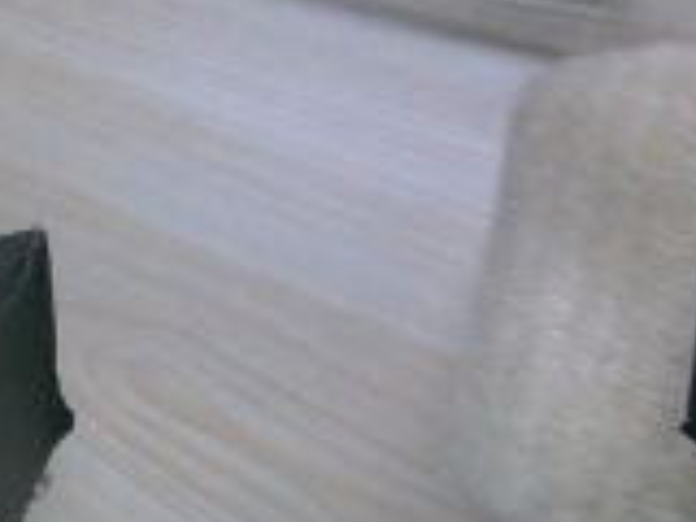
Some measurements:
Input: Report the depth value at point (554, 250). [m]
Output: 0.155
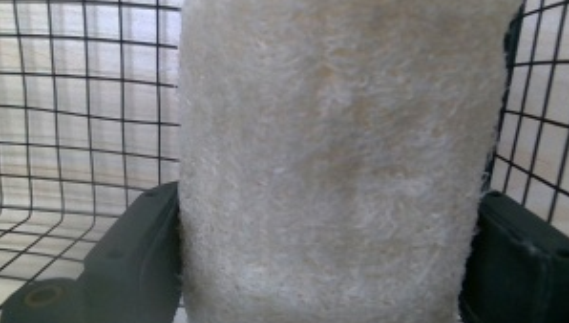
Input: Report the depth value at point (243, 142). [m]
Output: 0.065
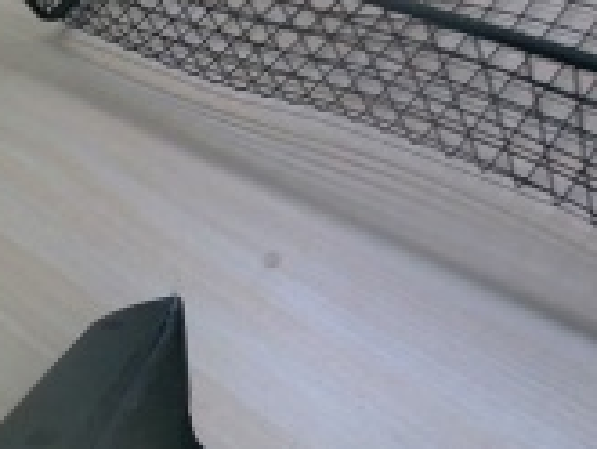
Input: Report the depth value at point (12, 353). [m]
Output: 0.275
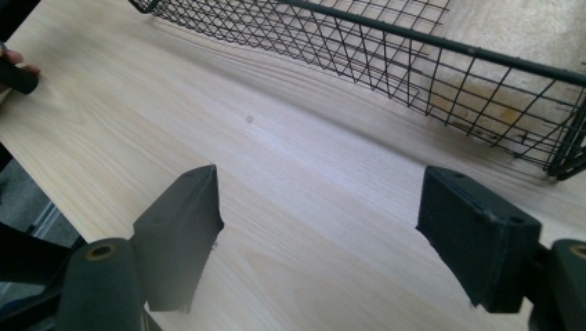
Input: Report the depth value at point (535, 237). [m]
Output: 0.065
